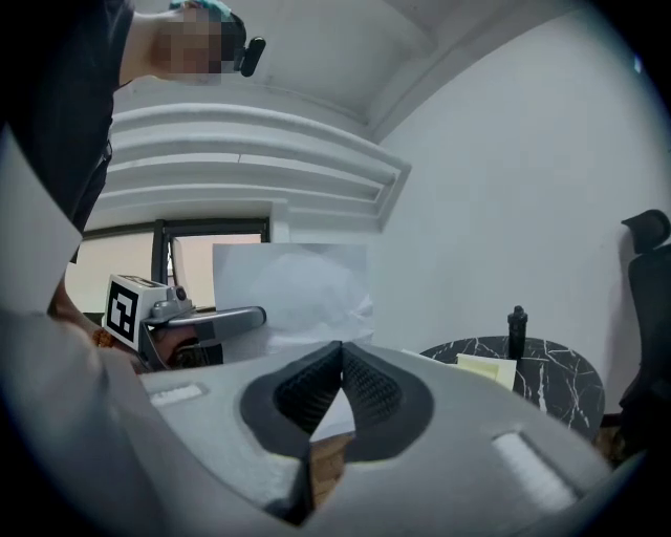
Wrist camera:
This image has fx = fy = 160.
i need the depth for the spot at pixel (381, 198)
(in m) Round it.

About 1.58 m

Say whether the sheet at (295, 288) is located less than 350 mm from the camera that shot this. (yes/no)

Yes

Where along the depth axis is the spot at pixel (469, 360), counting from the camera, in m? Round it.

About 0.48 m

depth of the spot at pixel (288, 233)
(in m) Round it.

About 1.14 m

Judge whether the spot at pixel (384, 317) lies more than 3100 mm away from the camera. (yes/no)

No

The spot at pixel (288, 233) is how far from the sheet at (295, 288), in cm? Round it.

About 103 cm

